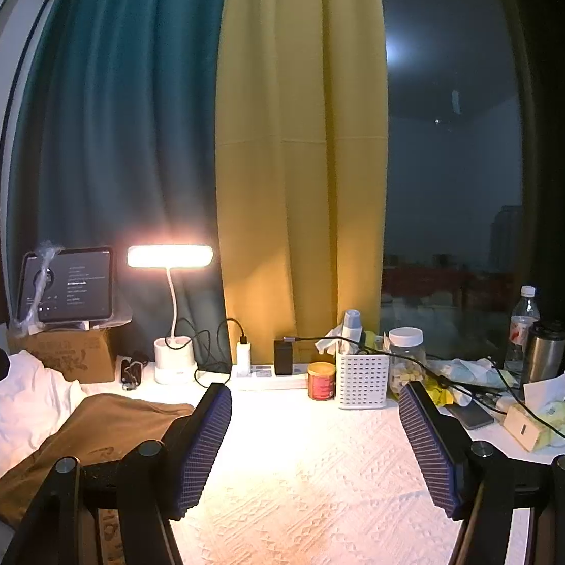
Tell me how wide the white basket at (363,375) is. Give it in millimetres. 93 mm.
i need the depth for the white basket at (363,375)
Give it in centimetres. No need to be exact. 55 cm.
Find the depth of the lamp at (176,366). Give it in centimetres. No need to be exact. 65 cm.
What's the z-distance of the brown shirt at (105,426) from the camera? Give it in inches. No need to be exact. 16 in.
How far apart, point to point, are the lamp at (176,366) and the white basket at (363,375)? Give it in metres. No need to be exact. 0.41 m.
